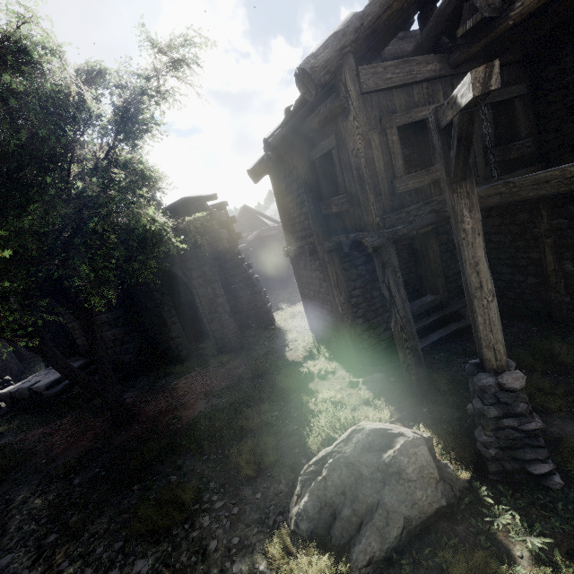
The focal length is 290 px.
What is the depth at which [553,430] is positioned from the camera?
4.64 m

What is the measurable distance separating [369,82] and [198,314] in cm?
1436

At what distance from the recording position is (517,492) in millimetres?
3947

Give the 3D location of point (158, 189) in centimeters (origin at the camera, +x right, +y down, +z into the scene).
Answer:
(-541, -409, 1207)

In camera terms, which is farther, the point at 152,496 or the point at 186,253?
the point at 186,253

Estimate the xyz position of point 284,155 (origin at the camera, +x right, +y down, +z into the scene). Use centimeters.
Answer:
(-6, -365, 798)

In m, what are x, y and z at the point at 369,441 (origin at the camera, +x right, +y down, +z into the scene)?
(1.17, 2.18, 4.04)

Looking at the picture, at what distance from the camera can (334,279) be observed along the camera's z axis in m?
7.81

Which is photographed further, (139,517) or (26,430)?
(26,430)

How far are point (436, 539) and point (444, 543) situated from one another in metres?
0.09

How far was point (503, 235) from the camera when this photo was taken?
8117mm

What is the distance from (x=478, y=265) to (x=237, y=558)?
16.8 ft

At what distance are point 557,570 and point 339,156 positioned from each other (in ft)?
22.2

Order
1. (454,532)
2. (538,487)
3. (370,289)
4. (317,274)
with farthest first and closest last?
(317,274)
(370,289)
(538,487)
(454,532)

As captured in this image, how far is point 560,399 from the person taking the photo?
5.27 meters

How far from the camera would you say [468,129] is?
287 cm

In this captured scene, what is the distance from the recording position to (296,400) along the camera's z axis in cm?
745

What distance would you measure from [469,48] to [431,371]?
645 centimetres

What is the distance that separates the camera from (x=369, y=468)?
3.88 m

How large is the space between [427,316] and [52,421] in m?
13.3

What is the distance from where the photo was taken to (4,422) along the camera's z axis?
36.9ft

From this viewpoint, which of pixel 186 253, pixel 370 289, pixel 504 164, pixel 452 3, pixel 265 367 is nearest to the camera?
pixel 452 3

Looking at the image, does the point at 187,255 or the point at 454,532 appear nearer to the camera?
the point at 454,532
